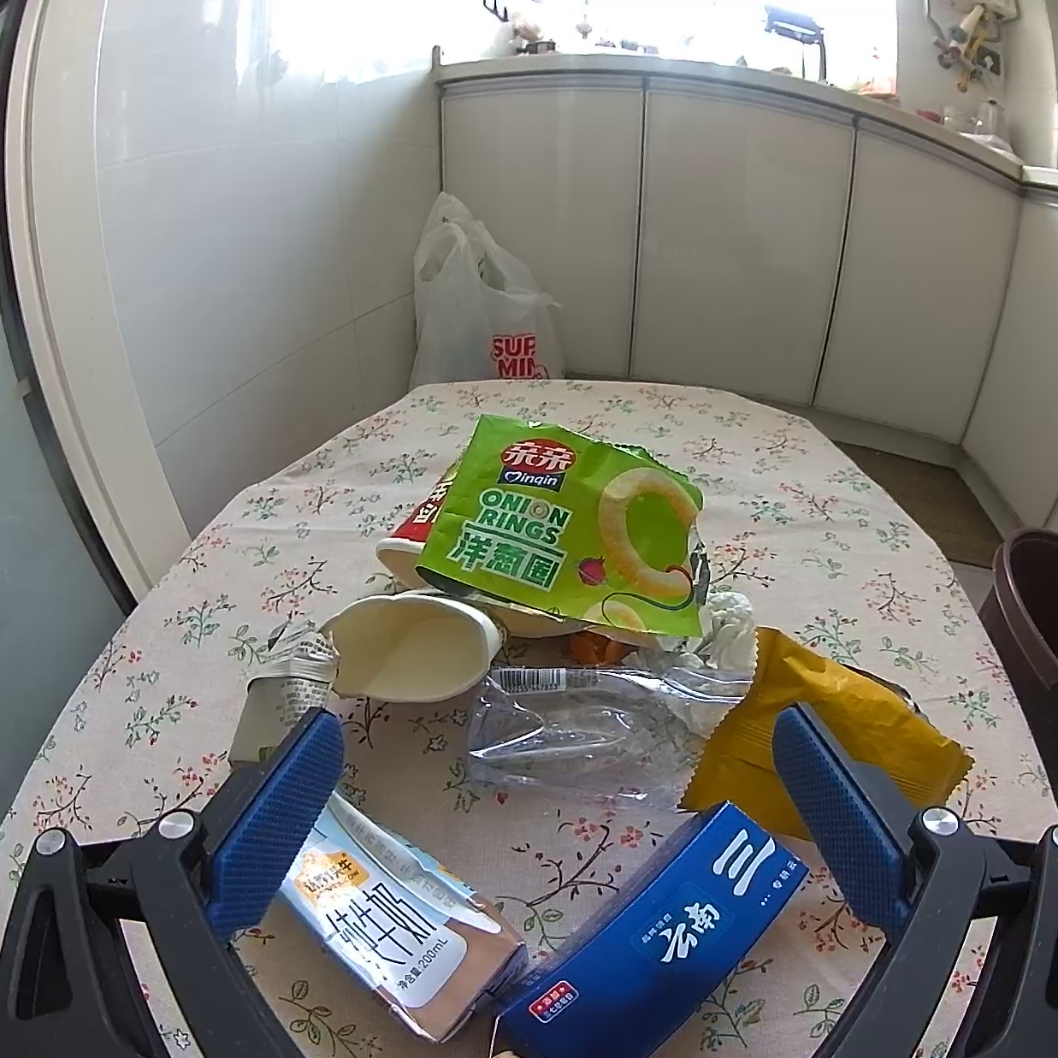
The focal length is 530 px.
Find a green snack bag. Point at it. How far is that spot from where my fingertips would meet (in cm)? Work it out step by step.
Where the fingertips would meet: pixel (557, 704), depth ≈ 13.1 cm
Green snack bag: pixel (561, 523), depth ≈ 24.4 cm
Forward = object depth − fingertip depth = 24.4 − 13.1 = 11.3 cm
Right of the fingertips ≈ 0.2 cm
Down from the fingertips ≈ -5.5 cm
Distance = √(forward² + right² + down²) = √(11.3² + 0.2² + (-5.5)²) = 12.6 cm
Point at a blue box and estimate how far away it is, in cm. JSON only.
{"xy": [585, 1017], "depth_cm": 10.7}
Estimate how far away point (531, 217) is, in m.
0.869
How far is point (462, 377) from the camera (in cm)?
88.6
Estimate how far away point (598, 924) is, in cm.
13.8
